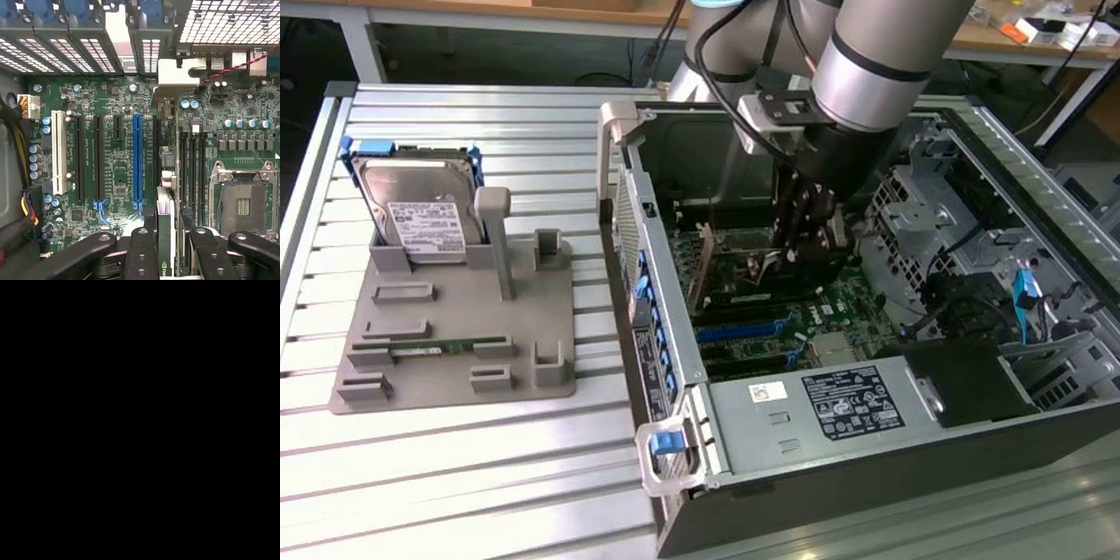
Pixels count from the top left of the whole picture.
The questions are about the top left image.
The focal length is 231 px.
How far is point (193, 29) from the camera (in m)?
0.183
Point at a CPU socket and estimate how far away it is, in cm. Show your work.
Location: (243, 201)
Edges: (209, 199), (276, 200)
Size in pixels = √((276 - 209)² + (200 - 199)²) = 67 px
Real size ≈ 7.6 cm
Distance = focal length × real size / size in pixels = 231 × 7.6 / 67 = 26.2 cm
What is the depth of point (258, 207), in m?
0.252
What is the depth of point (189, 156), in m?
0.247
